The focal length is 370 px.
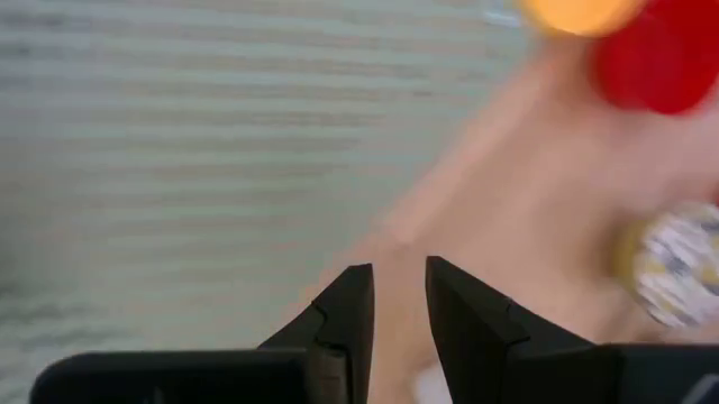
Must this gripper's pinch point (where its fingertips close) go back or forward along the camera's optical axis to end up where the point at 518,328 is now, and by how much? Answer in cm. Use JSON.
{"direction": "back", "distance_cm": 4.6}

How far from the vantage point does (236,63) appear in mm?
277

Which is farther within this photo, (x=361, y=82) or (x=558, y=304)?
(x=558, y=304)

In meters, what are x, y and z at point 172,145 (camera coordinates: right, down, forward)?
(-0.144, -0.046, 0.274)

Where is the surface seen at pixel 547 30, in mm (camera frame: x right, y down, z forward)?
(172, -162, 335)

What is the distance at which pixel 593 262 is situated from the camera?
1.270 feet

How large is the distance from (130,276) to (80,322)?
51 millimetres

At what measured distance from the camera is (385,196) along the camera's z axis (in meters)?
0.319

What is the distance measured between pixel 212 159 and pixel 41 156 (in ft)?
0.378

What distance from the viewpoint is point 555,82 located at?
0.345 metres

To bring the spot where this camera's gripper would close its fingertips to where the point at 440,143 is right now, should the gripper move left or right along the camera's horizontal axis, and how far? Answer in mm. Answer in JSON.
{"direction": "right", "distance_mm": 60}

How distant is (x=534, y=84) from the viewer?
0.340 meters

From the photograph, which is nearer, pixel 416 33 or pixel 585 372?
pixel 585 372

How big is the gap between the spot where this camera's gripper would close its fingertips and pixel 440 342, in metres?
0.026

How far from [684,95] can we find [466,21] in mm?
225

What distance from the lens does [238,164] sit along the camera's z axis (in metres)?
0.287

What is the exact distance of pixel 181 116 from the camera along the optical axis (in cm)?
27.3

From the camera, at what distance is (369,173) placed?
313 mm

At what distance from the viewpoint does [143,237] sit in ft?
0.911

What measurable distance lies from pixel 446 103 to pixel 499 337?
28.8 cm

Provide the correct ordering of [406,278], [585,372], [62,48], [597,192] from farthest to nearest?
[597,192] > [406,278] > [62,48] > [585,372]

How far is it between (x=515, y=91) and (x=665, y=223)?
210 millimetres

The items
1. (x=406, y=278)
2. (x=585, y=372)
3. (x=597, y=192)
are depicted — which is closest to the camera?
(x=585, y=372)

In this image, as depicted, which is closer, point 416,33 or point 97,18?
point 97,18

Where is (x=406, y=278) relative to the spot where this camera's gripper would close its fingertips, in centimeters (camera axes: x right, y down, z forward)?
(3.0, 4.9, 22.6)

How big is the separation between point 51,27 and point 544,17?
1.278ft

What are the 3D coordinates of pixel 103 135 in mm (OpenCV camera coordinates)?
(-189, -51, 263)
